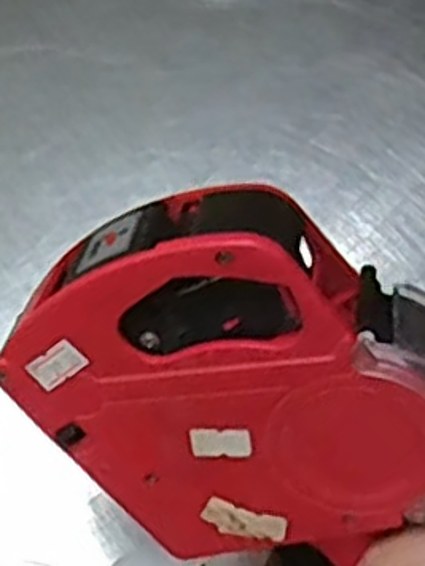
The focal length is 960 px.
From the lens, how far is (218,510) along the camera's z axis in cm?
35.5

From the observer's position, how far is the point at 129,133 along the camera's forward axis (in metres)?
0.558

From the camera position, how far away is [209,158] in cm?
55.1

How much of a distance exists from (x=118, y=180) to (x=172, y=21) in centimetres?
12.1

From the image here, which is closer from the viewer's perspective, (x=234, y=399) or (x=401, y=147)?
(x=234, y=399)

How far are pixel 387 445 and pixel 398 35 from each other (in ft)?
1.127

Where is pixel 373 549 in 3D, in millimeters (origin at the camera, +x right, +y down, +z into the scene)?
(58, 96, 355)

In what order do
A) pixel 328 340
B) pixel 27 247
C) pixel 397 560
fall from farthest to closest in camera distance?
pixel 27 247 > pixel 397 560 > pixel 328 340

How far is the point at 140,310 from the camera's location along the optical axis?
1.059ft

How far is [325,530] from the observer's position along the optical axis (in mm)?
354

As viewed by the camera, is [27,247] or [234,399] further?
[27,247]

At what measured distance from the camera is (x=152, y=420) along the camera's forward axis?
33.5cm

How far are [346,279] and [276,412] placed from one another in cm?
5.2

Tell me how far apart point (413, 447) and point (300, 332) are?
5.8 centimetres

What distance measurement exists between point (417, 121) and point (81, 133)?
0.199 m

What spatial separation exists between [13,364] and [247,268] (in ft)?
0.307

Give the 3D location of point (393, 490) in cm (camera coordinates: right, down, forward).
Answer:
(6.3, 7.1, 33.8)

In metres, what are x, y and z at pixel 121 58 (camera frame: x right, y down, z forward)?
(-0.056, -0.138, 0.582)

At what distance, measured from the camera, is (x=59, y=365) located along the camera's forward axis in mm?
329

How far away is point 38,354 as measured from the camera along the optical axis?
0.330 m

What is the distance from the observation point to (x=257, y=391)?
1.062 feet

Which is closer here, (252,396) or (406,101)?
(252,396)

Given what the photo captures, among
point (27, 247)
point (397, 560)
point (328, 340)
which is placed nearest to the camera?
point (328, 340)
